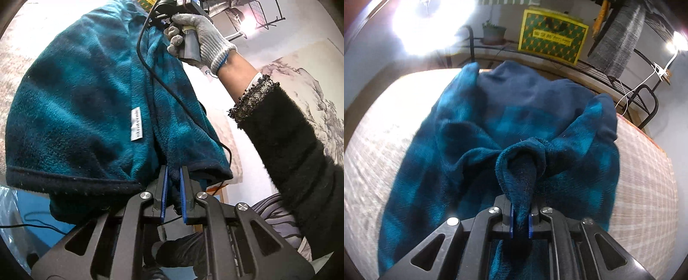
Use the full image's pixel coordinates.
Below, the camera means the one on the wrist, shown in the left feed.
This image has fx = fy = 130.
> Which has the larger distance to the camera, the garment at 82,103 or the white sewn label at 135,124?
white sewn label
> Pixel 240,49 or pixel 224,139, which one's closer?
pixel 224,139
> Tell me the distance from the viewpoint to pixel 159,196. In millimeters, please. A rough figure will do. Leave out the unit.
80
